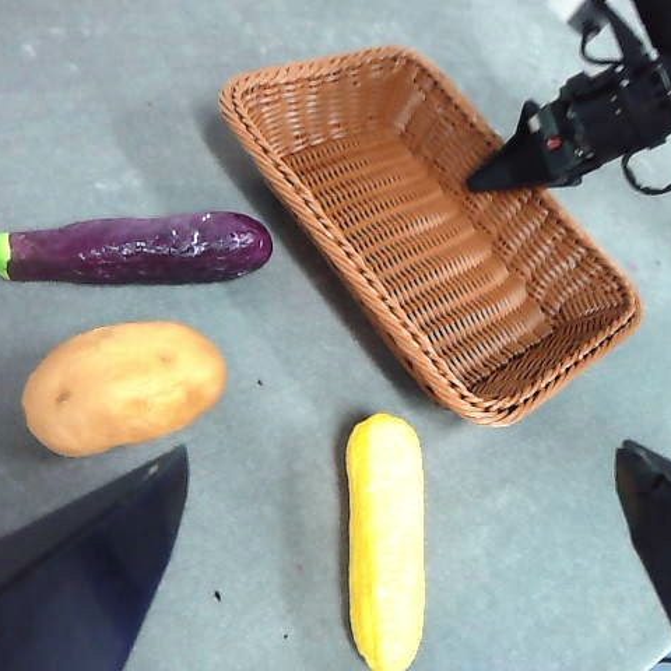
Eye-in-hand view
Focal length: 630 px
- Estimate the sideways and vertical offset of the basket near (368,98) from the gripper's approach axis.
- 0.030 metres left, then 0.072 metres up
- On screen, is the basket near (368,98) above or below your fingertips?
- Above
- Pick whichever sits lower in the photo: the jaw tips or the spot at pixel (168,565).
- The spot at pixel (168,565)
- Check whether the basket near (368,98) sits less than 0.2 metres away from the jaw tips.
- Nope
